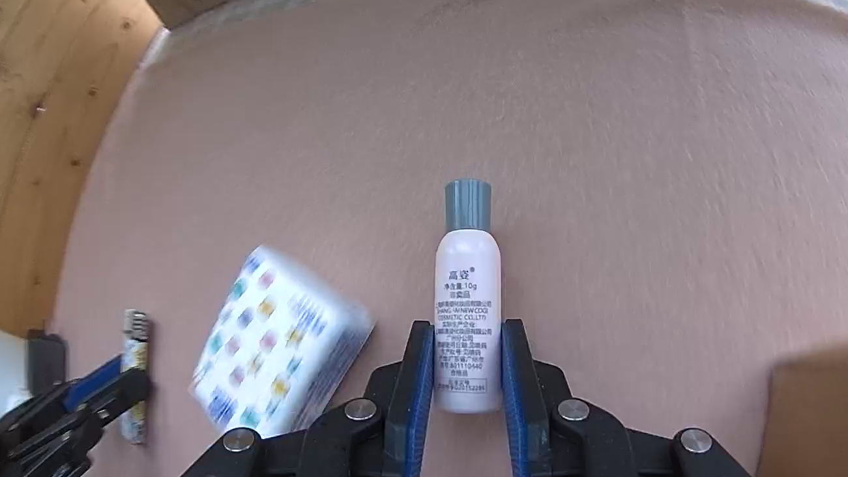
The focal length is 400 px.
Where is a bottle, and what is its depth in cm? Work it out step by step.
Location: (469, 254)
Edges: (467, 179), (467, 412)
Apparent size = 412 - 179 = 233 px
Physical size: about 7.0 cm
Distance = focal length * physical size / apparent size = 400 * 7.0 / 233 = 12.0 cm
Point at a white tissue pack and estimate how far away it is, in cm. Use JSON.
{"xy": [285, 340], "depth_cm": 13.1}
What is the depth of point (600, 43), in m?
0.167
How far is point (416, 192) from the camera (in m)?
0.167
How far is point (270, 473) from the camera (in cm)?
6.3
